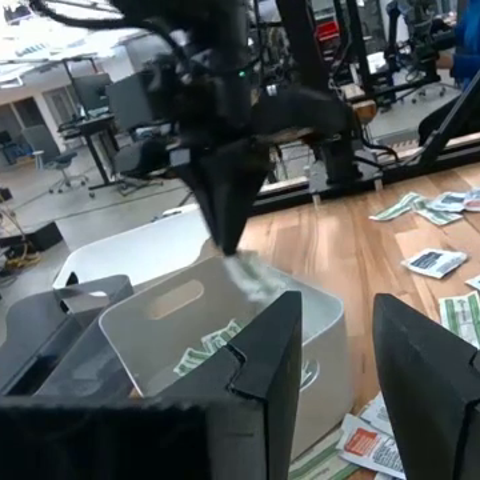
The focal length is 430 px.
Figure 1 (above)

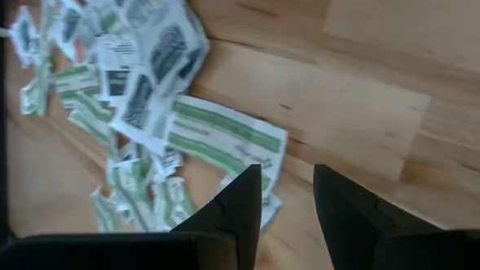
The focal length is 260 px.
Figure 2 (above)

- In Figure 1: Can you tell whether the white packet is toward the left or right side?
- right
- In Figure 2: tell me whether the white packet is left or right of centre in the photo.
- left
